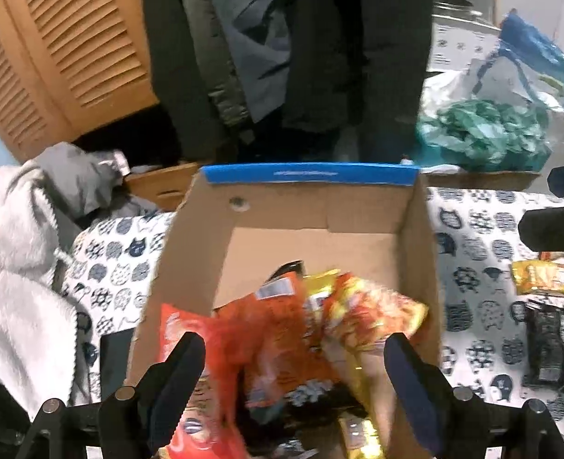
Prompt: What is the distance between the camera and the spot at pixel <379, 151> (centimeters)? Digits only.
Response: 44.4

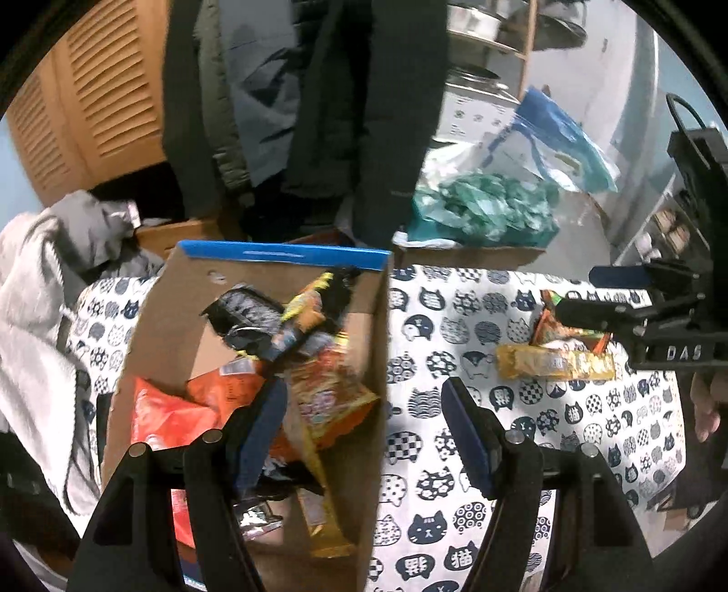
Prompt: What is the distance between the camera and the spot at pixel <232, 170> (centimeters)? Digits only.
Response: 44.8

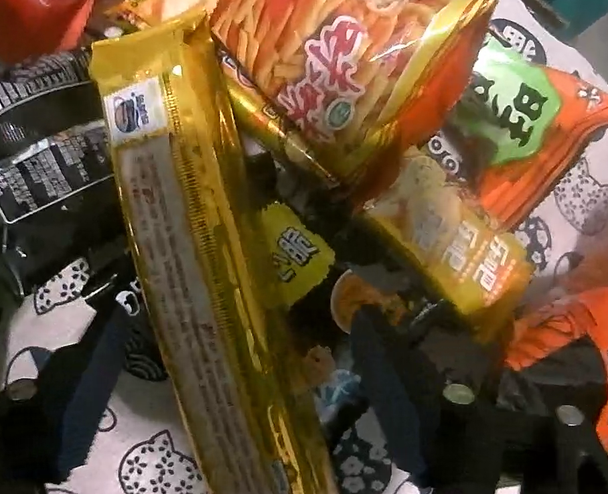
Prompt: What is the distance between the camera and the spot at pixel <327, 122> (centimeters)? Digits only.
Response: 11.7

